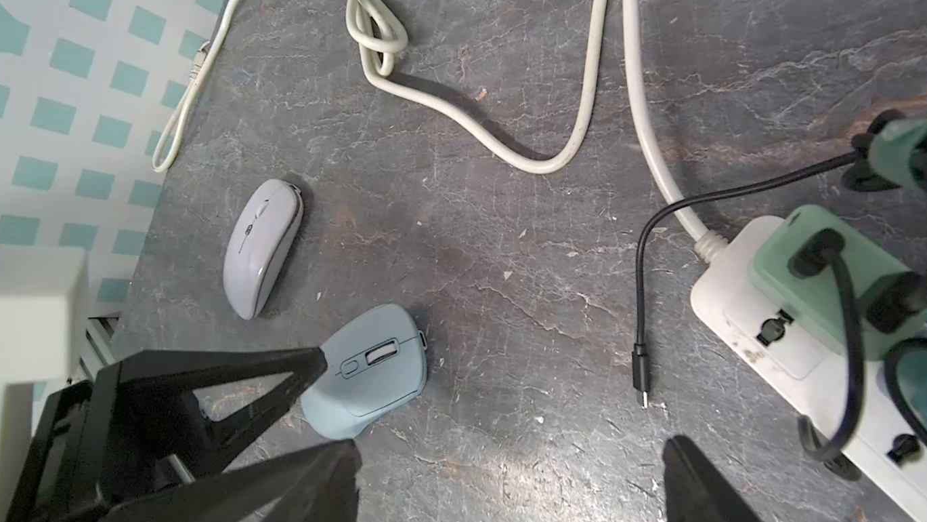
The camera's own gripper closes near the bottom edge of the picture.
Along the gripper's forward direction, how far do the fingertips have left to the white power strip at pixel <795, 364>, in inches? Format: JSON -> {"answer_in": 2.7}
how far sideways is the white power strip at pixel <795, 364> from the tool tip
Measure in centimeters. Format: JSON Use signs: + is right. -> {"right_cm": 10.9}
